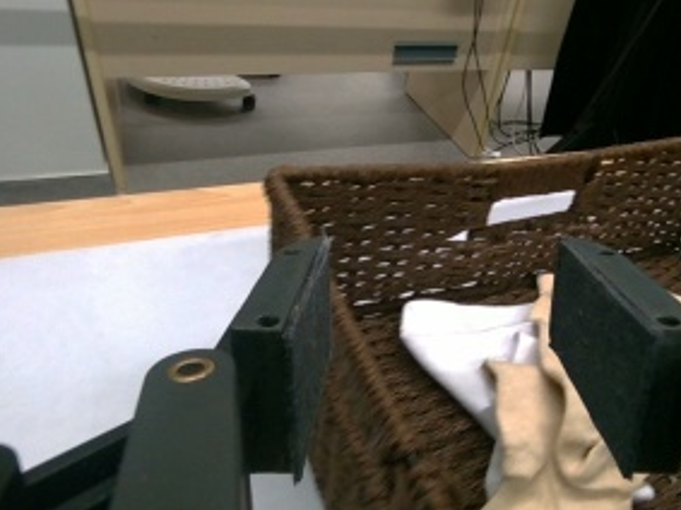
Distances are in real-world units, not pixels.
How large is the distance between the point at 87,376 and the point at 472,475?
0.742 feet

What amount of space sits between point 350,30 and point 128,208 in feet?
3.762

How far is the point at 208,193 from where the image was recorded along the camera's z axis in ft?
1.626

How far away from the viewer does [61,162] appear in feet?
4.616

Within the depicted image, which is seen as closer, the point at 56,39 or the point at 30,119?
the point at 56,39

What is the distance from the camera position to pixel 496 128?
187.0 cm

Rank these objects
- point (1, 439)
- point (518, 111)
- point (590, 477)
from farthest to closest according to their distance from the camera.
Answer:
point (518, 111), point (1, 439), point (590, 477)

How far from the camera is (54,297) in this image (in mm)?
363

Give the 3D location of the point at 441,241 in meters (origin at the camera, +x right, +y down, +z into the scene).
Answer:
(0.068, -0.009, 0.343)

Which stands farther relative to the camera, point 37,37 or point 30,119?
point 30,119

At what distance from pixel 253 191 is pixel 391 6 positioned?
113.1cm

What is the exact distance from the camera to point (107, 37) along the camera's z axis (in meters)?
1.268

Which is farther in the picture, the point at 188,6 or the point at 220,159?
the point at 220,159

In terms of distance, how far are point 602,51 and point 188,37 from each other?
1161mm

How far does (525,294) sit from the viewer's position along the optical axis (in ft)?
1.270

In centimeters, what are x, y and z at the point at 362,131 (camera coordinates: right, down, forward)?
(8.5, -45.8, 192.0)

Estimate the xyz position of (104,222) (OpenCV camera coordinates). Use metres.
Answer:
(-0.193, -0.027, 0.446)

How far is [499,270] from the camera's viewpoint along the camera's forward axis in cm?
38.0

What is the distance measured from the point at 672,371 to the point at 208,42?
1448mm

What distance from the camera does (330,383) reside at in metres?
0.236

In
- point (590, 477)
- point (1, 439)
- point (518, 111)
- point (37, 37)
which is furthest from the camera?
point (518, 111)

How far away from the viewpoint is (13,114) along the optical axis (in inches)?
50.94

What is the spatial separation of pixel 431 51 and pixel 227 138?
0.734m
